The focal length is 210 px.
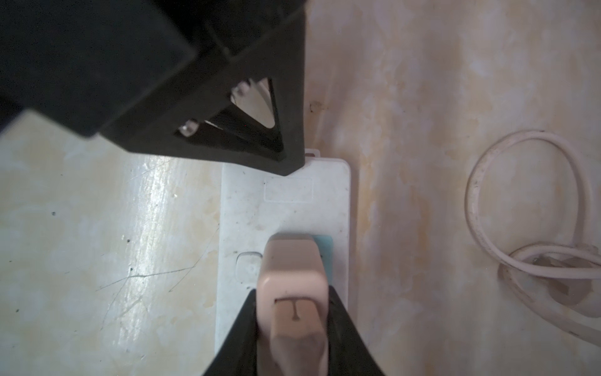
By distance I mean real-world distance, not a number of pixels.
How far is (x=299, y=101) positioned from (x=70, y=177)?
16.1 centimetres

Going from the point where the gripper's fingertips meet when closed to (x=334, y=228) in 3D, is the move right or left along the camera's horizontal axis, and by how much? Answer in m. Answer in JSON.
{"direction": "right", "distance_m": 0.026}

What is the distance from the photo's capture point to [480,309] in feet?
0.56

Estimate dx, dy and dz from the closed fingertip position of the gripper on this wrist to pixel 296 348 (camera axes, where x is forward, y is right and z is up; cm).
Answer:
(-3.6, 0.2, 0.6)

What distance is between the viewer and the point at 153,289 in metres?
0.14

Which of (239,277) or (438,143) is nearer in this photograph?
(239,277)

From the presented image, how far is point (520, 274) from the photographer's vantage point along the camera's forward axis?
176 mm

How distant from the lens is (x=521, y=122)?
0.18 meters

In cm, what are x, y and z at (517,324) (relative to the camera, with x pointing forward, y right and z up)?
(17.5, 18.8, -11.3)

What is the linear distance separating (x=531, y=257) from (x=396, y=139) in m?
0.14

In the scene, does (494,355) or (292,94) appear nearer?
(292,94)

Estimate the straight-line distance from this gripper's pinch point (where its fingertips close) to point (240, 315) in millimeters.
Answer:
26

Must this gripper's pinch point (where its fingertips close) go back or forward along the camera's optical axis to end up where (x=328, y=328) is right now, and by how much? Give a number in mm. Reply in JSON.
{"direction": "back", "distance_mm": 18}

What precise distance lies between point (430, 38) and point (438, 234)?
0.15 meters

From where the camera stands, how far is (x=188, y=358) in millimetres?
143

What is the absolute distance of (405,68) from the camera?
16.8 centimetres

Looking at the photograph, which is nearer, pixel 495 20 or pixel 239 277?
pixel 239 277

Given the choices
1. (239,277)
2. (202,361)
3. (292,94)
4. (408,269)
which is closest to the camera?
(292,94)

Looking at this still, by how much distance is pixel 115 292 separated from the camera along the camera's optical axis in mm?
138

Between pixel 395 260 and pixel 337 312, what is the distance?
109mm

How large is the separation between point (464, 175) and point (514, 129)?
6.1cm

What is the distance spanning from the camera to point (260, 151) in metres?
0.10

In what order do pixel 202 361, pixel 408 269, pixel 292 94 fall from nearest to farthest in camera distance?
pixel 292 94 → pixel 202 361 → pixel 408 269

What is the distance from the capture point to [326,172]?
12.4 centimetres

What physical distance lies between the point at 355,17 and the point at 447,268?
200 mm

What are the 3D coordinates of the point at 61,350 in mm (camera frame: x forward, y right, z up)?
(134, -146, -103)

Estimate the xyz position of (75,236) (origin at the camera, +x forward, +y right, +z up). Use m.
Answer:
(0.136, -0.140, -0.035)
